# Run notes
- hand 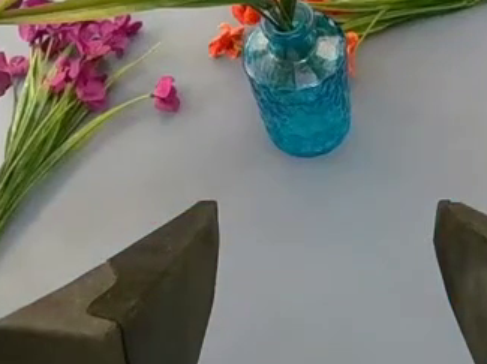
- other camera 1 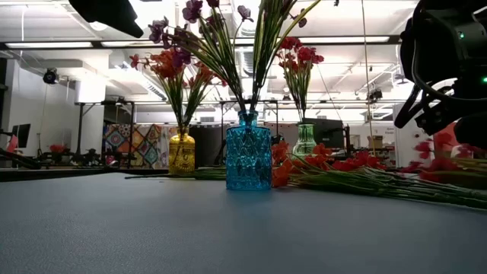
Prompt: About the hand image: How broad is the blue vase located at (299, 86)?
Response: 2.3 inches or so.

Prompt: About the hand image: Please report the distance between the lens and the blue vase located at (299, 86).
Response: Approximately 10.8 inches.

